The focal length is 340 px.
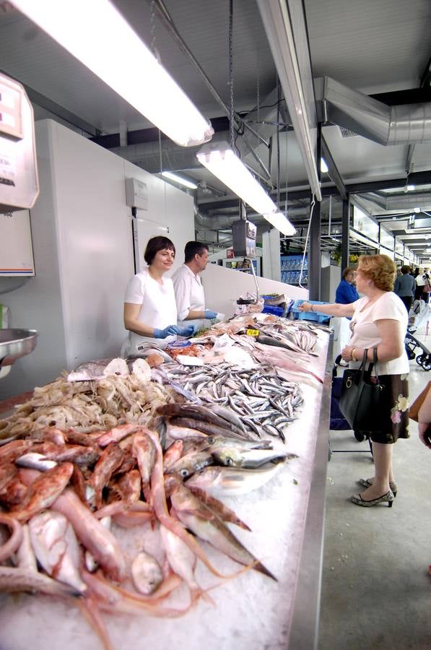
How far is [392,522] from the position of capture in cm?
284

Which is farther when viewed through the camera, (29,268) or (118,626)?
(29,268)

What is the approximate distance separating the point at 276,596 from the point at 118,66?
2.15 metres

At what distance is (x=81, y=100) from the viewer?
5281 millimetres

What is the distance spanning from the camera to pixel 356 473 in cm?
352

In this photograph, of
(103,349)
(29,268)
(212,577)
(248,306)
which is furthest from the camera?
(248,306)

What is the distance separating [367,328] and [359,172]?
750 centimetres

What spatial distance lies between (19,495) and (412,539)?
291cm

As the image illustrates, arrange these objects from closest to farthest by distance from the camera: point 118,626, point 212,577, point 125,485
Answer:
point 118,626 < point 212,577 < point 125,485

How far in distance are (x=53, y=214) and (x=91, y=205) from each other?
0.58m

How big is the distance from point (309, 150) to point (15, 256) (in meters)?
3.06

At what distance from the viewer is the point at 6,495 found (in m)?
0.99

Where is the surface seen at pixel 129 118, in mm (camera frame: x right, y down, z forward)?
(-1470, -3538, 5895)

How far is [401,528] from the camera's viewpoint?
9.08ft

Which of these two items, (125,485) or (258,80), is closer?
(125,485)

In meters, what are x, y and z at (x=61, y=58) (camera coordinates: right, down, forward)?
(-1.87, -3.23, 4.17)

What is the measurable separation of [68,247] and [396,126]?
437 centimetres

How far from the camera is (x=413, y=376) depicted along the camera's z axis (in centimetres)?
686

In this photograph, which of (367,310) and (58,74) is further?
(58,74)

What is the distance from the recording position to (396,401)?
113 inches

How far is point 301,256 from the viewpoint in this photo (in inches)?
538

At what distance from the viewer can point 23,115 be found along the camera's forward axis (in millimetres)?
1313

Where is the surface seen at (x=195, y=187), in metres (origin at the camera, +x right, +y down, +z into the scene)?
(-0.50, -3.38, 8.47)
